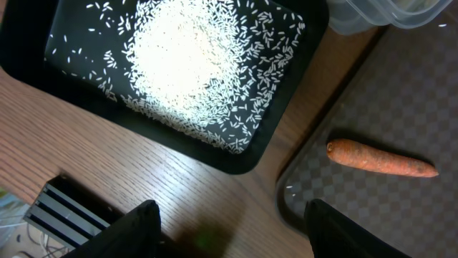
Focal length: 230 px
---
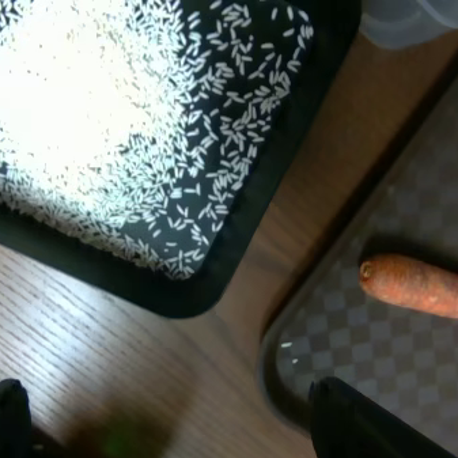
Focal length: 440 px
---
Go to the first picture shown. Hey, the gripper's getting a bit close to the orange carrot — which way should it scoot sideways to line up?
Right
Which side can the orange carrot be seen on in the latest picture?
Right
